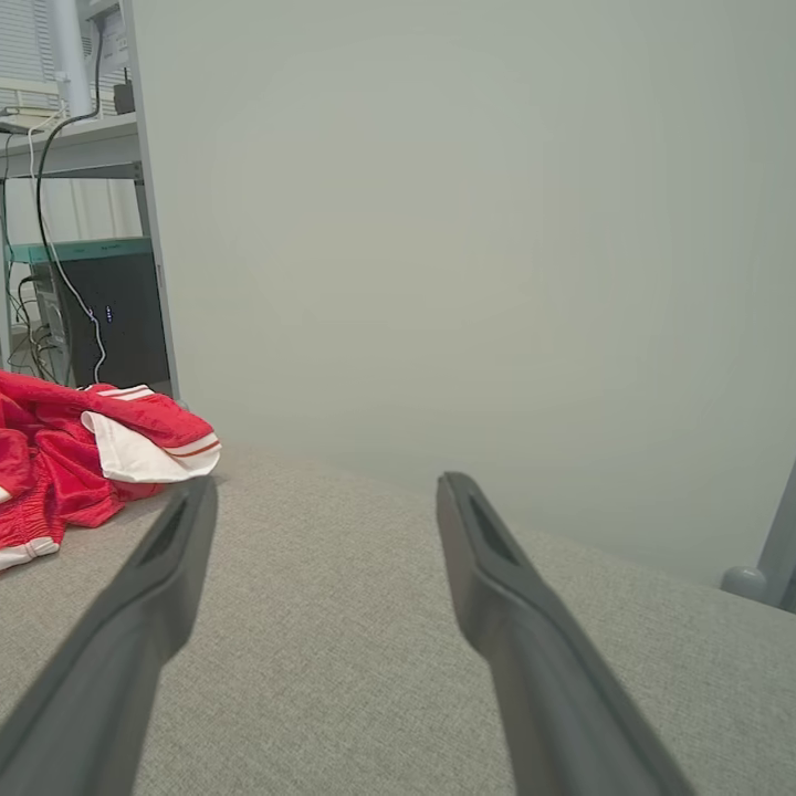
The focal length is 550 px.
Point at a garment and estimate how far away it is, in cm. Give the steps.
Pixel: (71, 451)
Endpoints: (1, 370), (62, 537)
Size in pixels = √((62 - 1)² + (537 - 370)²) = 178 px
Actual size ≈ 14.3 cm
Distance from the camera = focal length · actual size / size in pixels = 550 · 14.3 / 178 = 44.2 cm
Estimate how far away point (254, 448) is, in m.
0.585
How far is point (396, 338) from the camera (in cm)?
76.1
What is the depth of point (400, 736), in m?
0.245
